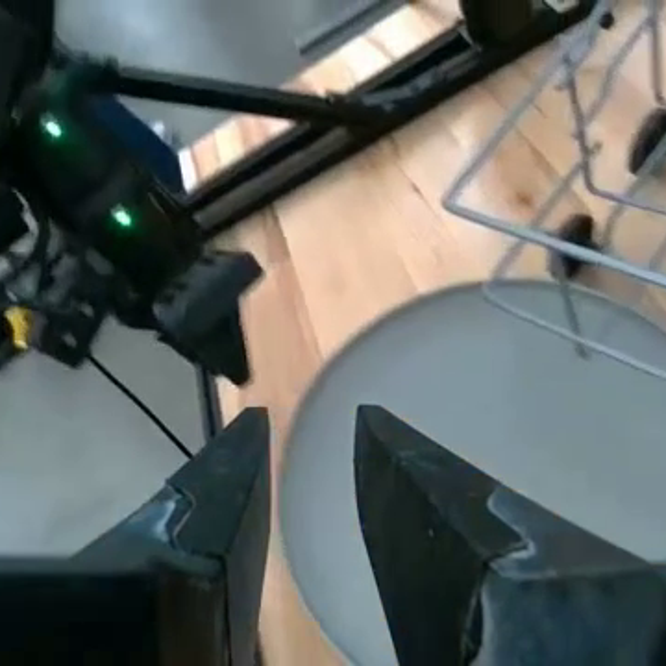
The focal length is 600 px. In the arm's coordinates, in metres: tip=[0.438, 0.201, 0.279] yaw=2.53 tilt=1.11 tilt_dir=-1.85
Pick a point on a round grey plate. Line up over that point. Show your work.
Round grey plate: at (600, 441)
Spot straight below the gripper: (579, 657)
Gap right in the picture ~ 0.043 m
Gap up in the picture ~ 0.107 m
Picture right, in the arm's axes = (cos(yaw), sin(yaw)) = (cos(2.53), sin(2.53)) = (-0.819, 0.574)
Picture up, in the arm's axes = (-sin(yaw), cos(yaw)) = (-0.574, -0.819)
Move = gap right * picture right + gap up * picture up = 0.043 * (-0.819, 0.574) + 0.107 * (-0.574, -0.819) = (-0.097, -0.063) m
New position = tip + move = (0.438, 0.201) + (-0.097, -0.063) = (0.341, 0.138) m
Distance to move = sqrt((-0.097)**2 + (-0.063)**2) = 0.116 m
Lined up before moving (within 0.02 m)? 0.116 >= 0.02, so no
